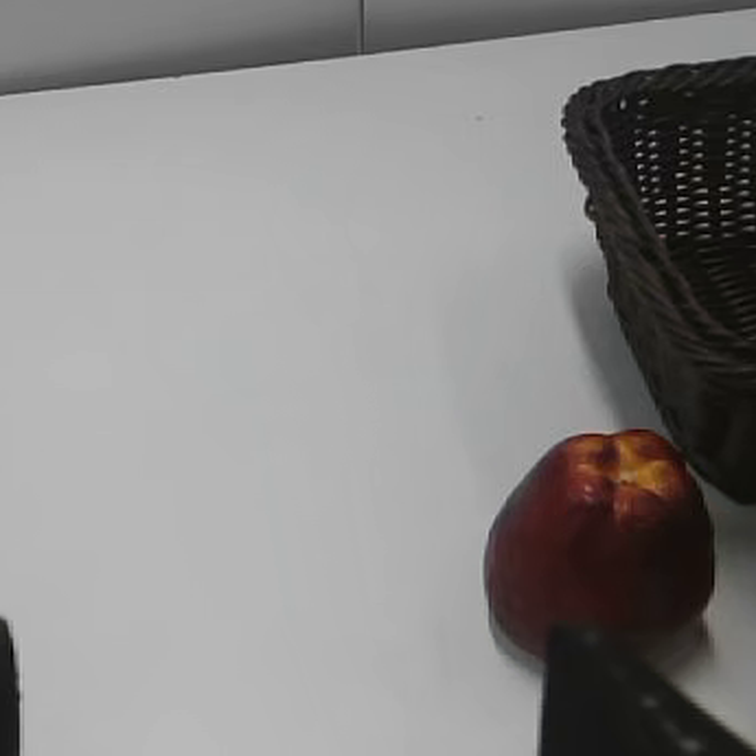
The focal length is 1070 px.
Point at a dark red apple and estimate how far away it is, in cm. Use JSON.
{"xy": [601, 540], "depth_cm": 34.8}
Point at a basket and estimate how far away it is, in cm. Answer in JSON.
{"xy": [680, 347], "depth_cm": 37.1}
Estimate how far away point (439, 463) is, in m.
0.458
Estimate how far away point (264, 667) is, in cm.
39.9
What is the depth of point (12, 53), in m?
0.687
